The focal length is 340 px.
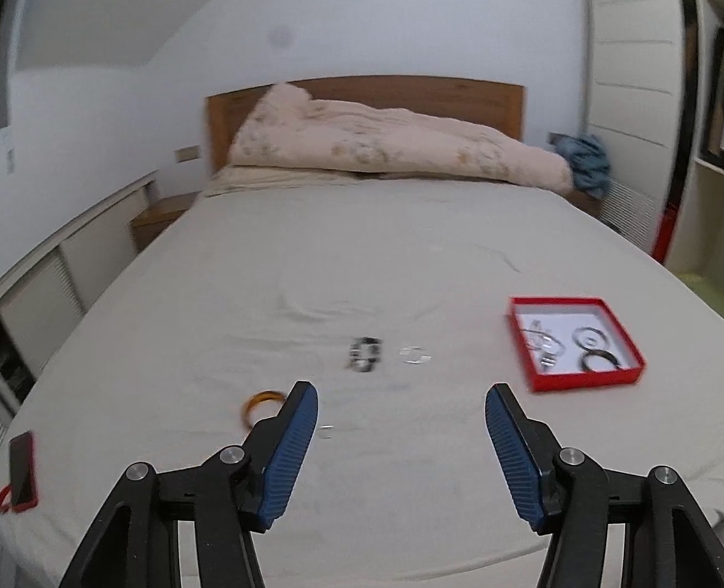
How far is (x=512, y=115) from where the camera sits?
1672mm

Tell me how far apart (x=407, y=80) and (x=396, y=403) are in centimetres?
175.9

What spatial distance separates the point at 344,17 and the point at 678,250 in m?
2.208

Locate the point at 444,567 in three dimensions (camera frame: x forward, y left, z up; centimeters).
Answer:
(25.1, -7.3, -27.3)

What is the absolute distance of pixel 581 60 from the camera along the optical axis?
57.27 inches

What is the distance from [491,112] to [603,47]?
92.5 cm

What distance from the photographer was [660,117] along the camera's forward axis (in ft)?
3.362

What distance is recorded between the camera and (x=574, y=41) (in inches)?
54.65

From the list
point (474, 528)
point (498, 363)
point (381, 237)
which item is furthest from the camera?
point (381, 237)

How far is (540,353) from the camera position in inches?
19.72

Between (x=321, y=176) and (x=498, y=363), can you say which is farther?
(x=321, y=176)

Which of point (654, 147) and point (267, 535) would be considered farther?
point (654, 147)

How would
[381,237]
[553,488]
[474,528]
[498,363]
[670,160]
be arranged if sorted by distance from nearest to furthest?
1. [553,488]
2. [474,528]
3. [498,363]
4. [381,237]
5. [670,160]

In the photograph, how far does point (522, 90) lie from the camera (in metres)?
1.585

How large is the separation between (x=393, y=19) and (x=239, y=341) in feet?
6.070

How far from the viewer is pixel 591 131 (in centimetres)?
161.9

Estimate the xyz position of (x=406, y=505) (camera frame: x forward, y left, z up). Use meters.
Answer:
(0.320, -0.043, -0.232)

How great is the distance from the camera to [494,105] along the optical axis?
164.9 cm

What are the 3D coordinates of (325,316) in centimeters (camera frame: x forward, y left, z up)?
(63.1, 6.8, -4.1)

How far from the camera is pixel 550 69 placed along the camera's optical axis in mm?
1523

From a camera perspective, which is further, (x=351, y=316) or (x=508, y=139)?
(x=508, y=139)

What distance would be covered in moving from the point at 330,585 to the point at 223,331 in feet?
1.577

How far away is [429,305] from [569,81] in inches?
79.41
